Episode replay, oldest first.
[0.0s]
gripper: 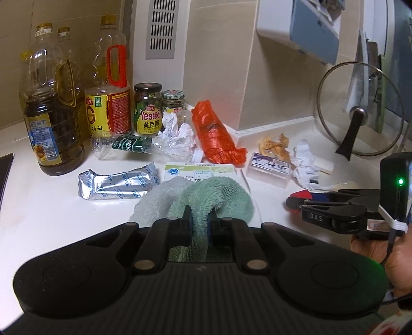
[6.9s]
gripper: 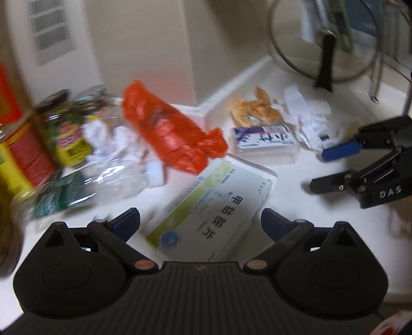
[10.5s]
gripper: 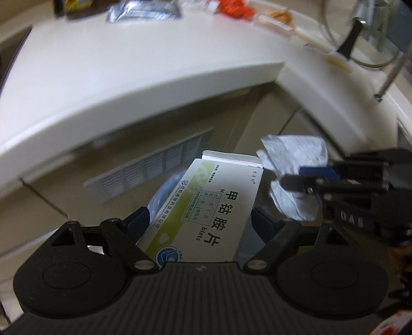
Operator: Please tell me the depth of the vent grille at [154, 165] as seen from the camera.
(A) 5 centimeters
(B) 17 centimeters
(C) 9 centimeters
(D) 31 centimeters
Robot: (D)
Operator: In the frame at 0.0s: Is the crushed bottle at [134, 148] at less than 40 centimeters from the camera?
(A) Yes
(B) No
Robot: (A)
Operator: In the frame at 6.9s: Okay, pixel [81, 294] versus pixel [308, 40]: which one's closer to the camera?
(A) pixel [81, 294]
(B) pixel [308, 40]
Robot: (A)
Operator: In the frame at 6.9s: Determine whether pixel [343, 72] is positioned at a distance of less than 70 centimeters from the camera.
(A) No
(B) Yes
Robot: (B)
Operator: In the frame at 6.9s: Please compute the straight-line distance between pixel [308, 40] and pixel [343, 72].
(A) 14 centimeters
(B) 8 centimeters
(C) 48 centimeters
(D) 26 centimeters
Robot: (A)
